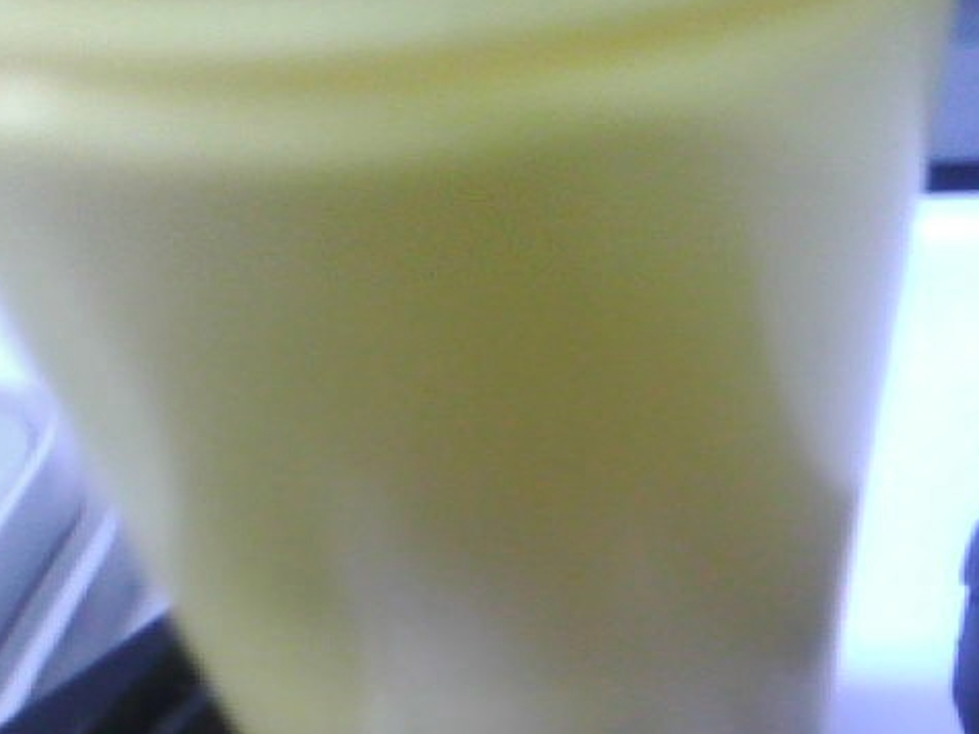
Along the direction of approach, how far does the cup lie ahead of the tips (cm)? 4.1
